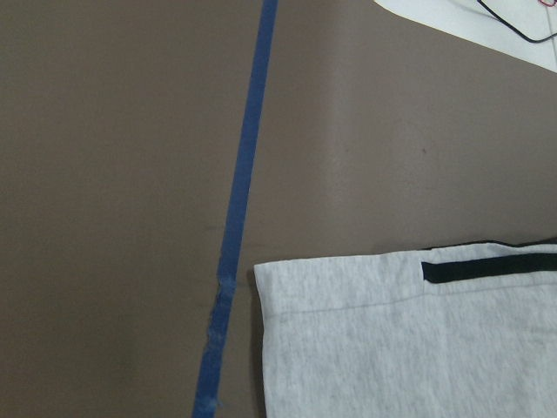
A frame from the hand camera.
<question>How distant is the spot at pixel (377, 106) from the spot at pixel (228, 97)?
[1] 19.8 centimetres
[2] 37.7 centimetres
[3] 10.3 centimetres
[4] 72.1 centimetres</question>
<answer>3</answer>
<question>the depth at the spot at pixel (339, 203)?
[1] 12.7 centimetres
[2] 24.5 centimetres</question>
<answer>2</answer>
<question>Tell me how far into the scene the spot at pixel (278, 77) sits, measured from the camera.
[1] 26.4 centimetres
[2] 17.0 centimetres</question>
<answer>1</answer>
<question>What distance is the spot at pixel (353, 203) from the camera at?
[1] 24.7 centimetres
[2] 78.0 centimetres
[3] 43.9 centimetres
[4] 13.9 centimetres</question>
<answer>1</answer>
